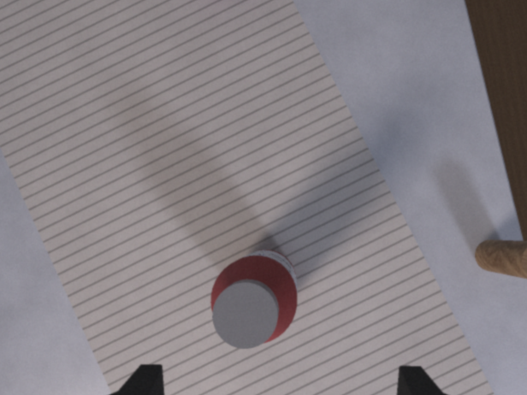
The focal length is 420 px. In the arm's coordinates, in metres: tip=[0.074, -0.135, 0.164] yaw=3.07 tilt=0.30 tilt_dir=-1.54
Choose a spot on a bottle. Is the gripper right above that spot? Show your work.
Bottle: pixel (252, 300)
Spot straight below the gripper: (287, 306)
Gap right in the image ≈ -0.016 m
Gap up in the image ≈ 0.008 m
Image right, in the arm's axes = (cos(yaw), sin(yaw)) = (cos(3.07), sin(3.07)) = (-0.997, 0.072)
Image up, in the arm's axes = (-sin(yaw), cos(yaw)) = (-0.072, -0.997)
Move = gap right · image right + gap up · image up = -0.016 · (-0.997, 0.072) + 0.008 · (-0.072, -0.997) = (0.015, -0.009) m
Target = tip + move = (0.074, -0.135) + (0.015, -0.009) = (0.089, -0.144) m
Distance to move = √(0.015² + (-0.009)²) = 0.017 m
Lined up (within 0.02 m)? 0.017 < 0.02, so yes
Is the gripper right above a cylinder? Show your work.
Cylinder: pixel (520, 259)
Spot straight below the gripper: (287, 306)
Gap right in the image ≈ 0.144 m
Gap up in the image ≈ 0.023 m
Image right, in the arm's axes = (cos(yaw), sin(yaw)) = (cos(3.07), sin(3.07)) = (-0.997, 0.072)
Image up, in the arm's axes = (-sin(yaw), cos(yaw)) = (-0.072, -0.997)
Move = gap right · image right + gap up · image up = 0.144 · (-0.997, 0.072) + 0.023 · (-0.072, -0.997) = (-0.145, -0.013) m
Target = tip + move = (0.074, -0.135) + (-0.145, -0.013) = (-0.071, -0.148) m
Distance to move = √((-0.145)² + (-0.013)²) = 0.146 m
Lined up (within 0.02 m)? 0.146 ≥ 0.02, so no
